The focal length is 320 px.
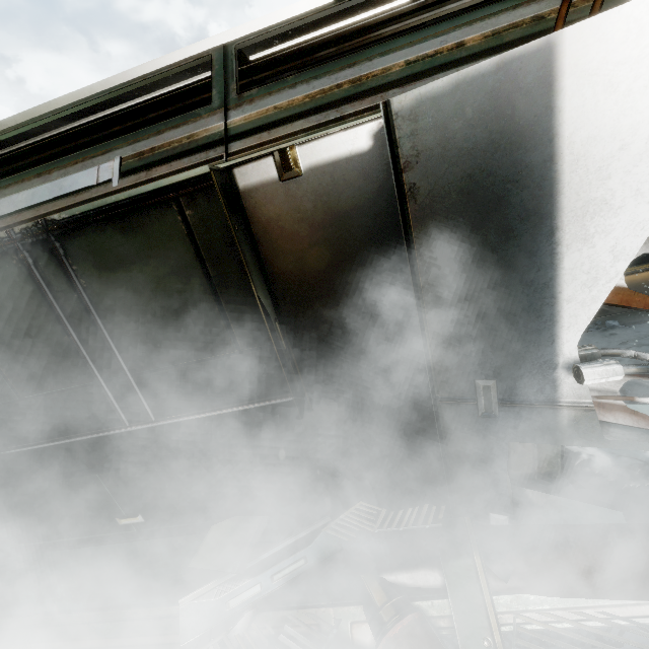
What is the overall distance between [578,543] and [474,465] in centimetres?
66

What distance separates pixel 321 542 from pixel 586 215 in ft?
8.09

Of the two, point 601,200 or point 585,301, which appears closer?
point 601,200

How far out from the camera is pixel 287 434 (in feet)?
7.75

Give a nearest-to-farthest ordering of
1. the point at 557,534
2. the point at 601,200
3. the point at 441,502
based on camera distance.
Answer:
the point at 601,200 → the point at 557,534 → the point at 441,502

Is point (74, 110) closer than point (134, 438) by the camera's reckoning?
No

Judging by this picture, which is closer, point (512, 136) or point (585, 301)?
point (512, 136)

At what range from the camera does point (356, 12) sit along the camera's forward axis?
3.37 metres

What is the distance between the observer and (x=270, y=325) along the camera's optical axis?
6.95ft

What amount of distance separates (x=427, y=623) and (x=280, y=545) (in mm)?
1036

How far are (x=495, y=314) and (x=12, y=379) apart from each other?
3.23 meters

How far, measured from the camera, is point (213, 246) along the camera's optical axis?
1.87 metres

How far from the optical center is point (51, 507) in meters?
2.88

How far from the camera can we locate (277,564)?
2.26 meters

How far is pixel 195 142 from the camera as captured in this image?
209cm

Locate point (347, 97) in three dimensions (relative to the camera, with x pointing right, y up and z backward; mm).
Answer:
(134, 1332, -1907)

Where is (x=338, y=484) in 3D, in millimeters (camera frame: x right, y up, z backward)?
(121, -1410, -2865)

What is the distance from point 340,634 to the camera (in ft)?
6.72

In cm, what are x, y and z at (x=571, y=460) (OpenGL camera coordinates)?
(190, -105, -250)

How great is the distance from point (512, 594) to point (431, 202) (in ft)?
7.53

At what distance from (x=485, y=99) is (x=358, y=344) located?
58.3 inches

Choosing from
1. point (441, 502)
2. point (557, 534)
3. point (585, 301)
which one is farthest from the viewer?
point (441, 502)

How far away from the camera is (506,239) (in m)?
1.47
